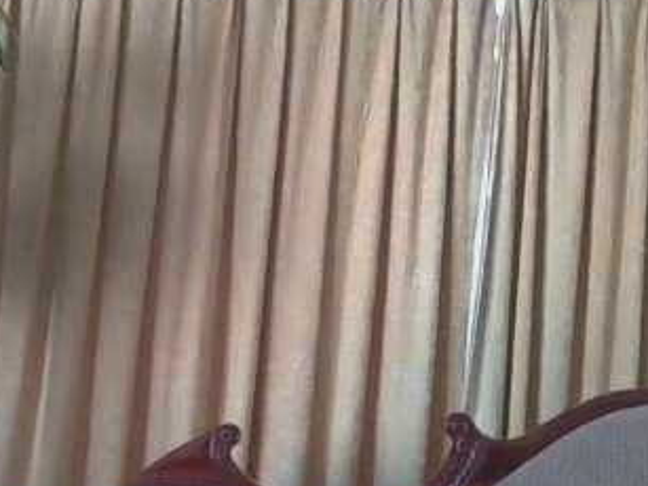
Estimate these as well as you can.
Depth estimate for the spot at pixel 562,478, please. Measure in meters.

About 2.017 meters

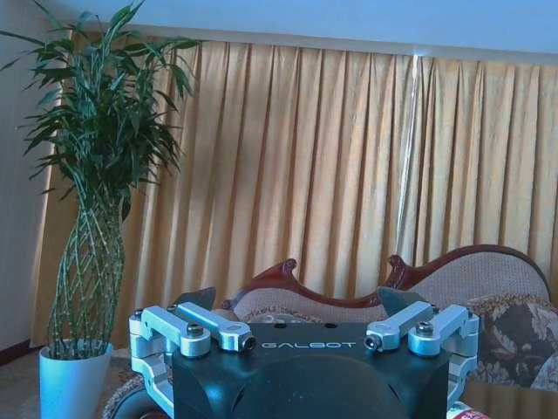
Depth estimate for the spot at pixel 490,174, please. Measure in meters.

About 2.377 meters

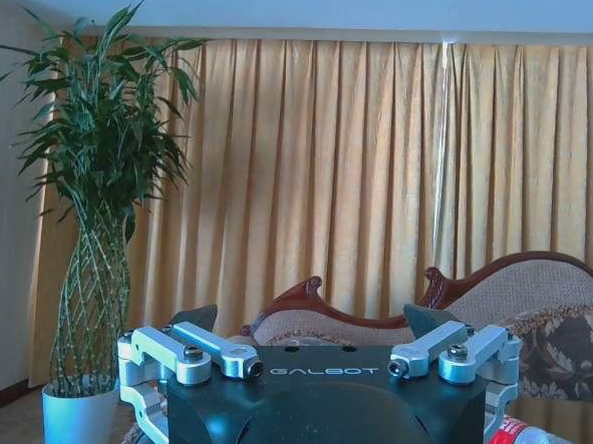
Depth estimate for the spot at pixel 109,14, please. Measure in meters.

About 2.174 meters

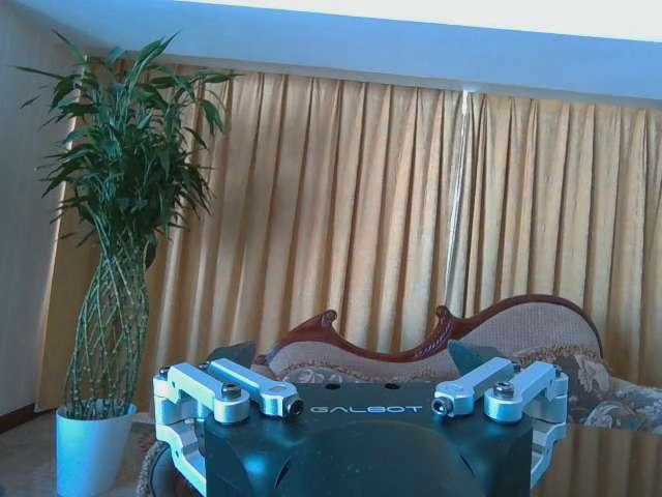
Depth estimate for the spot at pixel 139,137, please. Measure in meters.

About 1.843 meters

